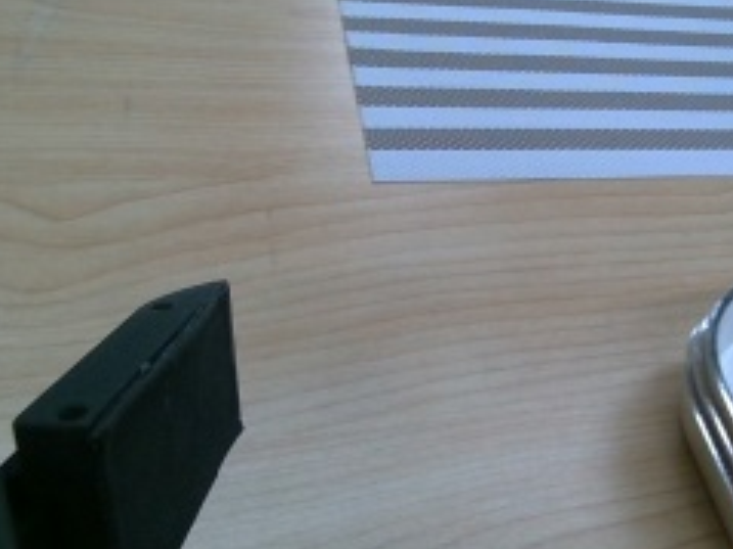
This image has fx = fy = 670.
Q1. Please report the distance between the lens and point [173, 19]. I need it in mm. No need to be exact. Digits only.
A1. 257

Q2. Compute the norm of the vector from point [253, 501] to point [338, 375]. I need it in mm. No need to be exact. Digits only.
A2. 37

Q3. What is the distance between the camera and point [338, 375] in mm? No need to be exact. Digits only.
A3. 170

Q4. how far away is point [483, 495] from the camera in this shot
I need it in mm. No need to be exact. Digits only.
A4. 153

